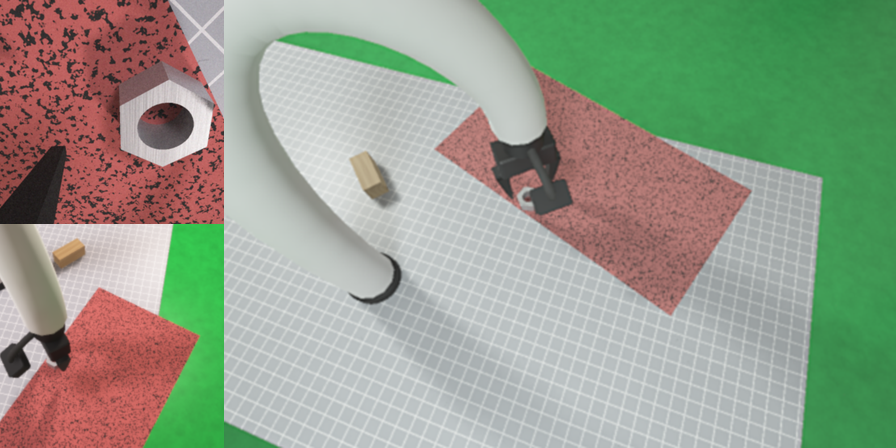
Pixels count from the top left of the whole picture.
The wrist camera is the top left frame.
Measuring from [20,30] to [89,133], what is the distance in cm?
5.9

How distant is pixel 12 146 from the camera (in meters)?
0.152

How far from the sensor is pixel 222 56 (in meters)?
0.127

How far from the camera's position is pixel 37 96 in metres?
0.137

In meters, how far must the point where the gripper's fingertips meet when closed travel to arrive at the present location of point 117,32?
0.050

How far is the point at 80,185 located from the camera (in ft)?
0.548

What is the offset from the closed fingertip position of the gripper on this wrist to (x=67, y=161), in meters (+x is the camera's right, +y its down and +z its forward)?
(-0.040, 0.013, 0.044)

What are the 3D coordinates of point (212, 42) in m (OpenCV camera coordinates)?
(0.044, -0.030, 0.124)

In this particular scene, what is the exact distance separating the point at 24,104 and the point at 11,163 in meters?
0.039

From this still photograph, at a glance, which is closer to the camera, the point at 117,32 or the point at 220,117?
the point at 117,32

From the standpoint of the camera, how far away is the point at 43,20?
119mm

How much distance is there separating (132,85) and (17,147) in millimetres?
72

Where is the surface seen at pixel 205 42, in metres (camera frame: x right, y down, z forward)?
(0.041, -0.031, 0.124)

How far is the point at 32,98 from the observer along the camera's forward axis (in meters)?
0.138

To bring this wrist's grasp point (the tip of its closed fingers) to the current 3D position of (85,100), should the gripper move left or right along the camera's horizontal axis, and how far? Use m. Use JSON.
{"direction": "left", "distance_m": 0.028}

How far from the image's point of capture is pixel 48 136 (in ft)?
0.490

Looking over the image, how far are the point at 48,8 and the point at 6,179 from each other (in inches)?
3.90

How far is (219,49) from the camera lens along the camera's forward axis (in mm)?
126

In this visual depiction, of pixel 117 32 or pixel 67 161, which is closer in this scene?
pixel 117 32

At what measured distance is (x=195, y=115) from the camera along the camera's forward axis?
0.388ft

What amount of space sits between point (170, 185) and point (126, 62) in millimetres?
81

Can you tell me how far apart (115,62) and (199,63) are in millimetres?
38

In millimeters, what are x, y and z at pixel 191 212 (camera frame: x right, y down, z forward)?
(50, 63, 179)
